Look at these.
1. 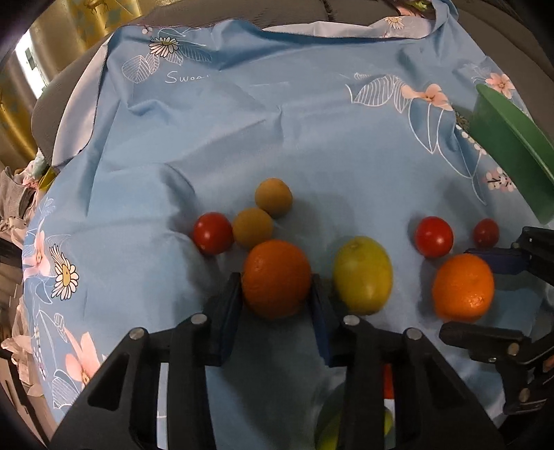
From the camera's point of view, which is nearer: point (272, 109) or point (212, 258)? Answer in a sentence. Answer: That would be point (212, 258).
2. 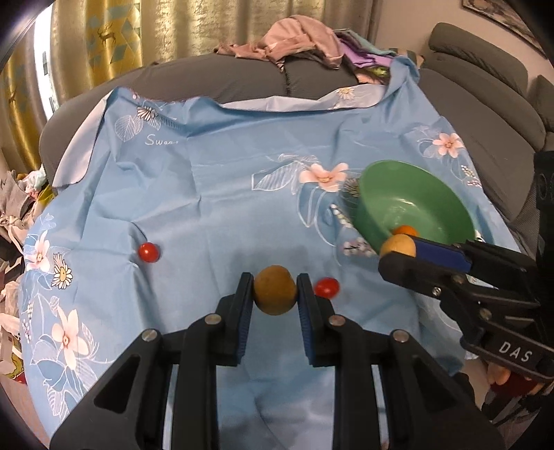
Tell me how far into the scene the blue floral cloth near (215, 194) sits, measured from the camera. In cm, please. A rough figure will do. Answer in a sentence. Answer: It's 30 cm away.
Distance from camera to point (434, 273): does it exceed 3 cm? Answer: Yes
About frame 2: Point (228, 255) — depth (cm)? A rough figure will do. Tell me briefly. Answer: Roughly 27 cm from the viewpoint.
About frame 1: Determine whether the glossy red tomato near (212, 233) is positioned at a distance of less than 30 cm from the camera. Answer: Yes
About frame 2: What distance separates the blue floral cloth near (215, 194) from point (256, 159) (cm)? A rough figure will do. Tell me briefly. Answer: About 14 cm.
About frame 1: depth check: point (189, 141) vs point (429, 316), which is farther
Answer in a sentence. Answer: Point (189, 141) is the more distant one.
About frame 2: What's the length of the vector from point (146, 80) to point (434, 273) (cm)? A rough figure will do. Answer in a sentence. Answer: That's roughly 63 cm.
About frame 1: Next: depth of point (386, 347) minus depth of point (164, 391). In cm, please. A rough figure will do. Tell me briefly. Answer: Just about -3 cm.
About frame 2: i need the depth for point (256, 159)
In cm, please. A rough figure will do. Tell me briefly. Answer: Maybe 40 cm.
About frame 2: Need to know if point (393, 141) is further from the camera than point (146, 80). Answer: Yes
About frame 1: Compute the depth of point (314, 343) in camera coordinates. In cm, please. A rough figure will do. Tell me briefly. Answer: Maybe 11 cm.
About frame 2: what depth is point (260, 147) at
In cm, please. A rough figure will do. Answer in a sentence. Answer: The camera is 44 cm from point (260, 147).
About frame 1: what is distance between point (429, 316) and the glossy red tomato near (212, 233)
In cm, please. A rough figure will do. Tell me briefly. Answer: 16 cm or so.
